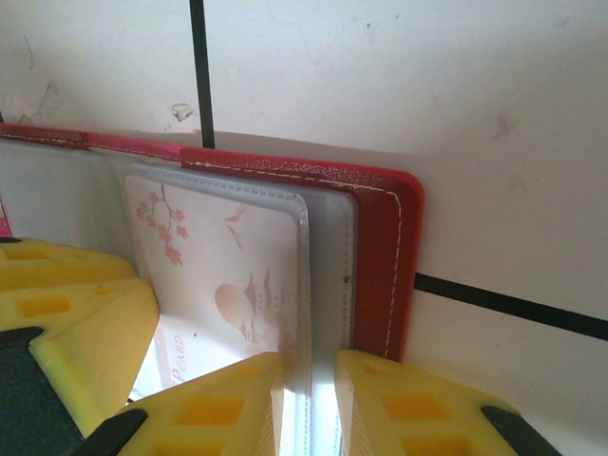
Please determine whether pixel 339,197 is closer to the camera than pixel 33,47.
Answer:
Yes.
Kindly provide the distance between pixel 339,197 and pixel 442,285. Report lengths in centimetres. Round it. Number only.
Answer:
3
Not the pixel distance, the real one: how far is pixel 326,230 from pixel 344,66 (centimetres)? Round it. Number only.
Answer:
3
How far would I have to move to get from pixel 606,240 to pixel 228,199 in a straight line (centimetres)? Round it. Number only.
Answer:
7
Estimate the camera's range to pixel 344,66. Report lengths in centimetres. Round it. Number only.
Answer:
7
